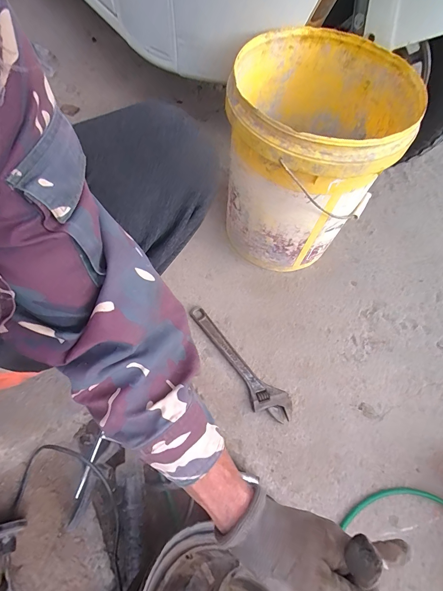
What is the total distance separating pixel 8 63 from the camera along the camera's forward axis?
16.5 centimetres

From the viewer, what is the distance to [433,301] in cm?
72.4

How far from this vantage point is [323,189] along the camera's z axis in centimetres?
49.8

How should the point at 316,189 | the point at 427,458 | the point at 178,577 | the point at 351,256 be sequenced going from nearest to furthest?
the point at 178,577 < the point at 316,189 < the point at 427,458 < the point at 351,256

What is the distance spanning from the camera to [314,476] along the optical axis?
1.810 feet

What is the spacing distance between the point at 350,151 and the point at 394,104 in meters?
0.169

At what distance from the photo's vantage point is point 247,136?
47.2 cm

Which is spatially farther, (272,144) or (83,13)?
(83,13)

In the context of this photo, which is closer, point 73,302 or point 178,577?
point 73,302

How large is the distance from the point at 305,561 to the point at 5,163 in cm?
36.0

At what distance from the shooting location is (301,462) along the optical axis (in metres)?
0.563

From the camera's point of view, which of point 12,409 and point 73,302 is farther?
point 12,409

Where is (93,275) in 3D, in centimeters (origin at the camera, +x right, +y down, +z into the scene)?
(-10.8, -1.7, 26.6)

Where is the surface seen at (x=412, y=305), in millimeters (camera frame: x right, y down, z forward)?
(434, 23, 716)

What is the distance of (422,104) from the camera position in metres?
0.452

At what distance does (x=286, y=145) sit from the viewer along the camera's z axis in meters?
0.434

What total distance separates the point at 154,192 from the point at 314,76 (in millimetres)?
494

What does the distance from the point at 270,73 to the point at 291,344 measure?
0.523 meters

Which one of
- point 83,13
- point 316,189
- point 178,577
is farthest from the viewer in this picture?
point 83,13

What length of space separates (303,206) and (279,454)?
44.0 centimetres

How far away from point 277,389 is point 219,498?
338mm

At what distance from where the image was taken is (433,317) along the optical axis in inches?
27.69

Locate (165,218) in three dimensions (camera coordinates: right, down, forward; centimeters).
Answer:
(-5.7, -7.9, 32.0)
